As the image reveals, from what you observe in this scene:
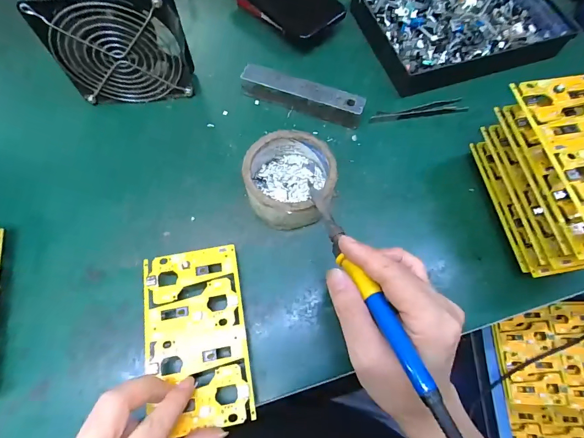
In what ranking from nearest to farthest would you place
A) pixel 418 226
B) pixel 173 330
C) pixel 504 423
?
pixel 173 330 < pixel 418 226 < pixel 504 423

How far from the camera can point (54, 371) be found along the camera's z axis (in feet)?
0.943

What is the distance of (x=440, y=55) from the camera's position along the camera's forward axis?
1.312 feet

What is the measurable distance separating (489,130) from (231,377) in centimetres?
32.0

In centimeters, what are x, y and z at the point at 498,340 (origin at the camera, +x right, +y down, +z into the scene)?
(31.7, 18.7, 52.2)

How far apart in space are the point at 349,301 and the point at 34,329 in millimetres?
268

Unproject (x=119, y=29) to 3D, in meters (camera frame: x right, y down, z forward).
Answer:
(-0.157, -0.172, 0.319)

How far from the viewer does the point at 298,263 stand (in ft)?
1.064

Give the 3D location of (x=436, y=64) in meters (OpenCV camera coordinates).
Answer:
(0.166, -0.177, 0.392)

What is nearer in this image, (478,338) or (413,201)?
(413,201)

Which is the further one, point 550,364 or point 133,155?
point 550,364

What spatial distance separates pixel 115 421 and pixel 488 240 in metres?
0.336

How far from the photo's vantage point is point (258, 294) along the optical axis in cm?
31.5

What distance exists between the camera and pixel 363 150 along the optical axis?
377mm

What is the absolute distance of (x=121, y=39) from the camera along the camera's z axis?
1.073 feet

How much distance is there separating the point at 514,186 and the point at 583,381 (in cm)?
39.3

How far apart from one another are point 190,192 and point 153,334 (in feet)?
0.458

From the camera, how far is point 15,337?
0.973ft

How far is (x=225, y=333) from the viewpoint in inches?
11.16

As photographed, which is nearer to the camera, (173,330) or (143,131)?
(173,330)

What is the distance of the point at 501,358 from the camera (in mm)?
511

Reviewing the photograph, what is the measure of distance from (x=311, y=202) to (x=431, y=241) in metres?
0.127

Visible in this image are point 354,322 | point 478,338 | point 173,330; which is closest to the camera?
point 354,322
